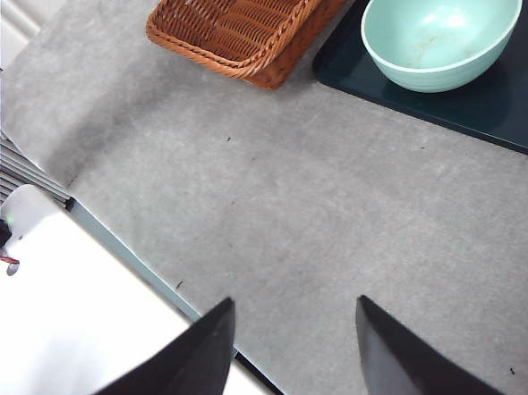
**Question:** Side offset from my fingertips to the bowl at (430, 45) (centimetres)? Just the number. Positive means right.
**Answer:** 12.4

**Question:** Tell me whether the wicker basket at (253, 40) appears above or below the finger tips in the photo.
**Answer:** above

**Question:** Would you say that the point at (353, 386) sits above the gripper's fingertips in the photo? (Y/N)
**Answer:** N

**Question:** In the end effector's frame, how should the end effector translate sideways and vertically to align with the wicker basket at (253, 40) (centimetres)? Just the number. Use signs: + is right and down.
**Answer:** (-4.5, -8.9)

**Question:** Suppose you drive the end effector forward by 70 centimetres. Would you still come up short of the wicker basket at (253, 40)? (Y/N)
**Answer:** N

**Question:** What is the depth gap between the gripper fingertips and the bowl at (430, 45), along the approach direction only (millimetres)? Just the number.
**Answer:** 294

